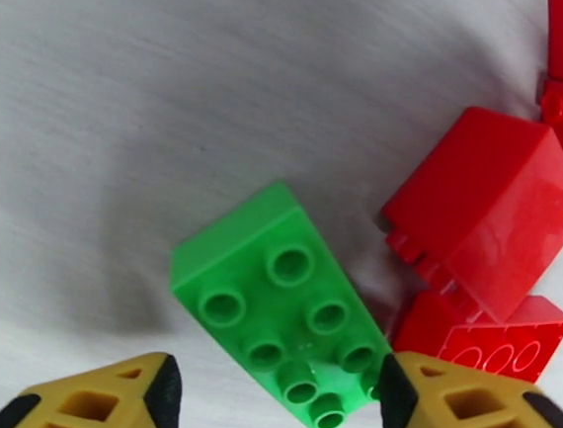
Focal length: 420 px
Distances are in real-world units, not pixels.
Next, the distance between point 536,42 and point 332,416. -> They're about 12.2 cm apart.
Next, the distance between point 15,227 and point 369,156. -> They're about 8.9 cm apart.
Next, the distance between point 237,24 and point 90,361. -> They're about 9.5 cm apart.
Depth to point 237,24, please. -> That's 8.1 cm.
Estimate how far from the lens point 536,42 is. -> That's 9.9 cm.
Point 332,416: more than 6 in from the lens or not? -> no
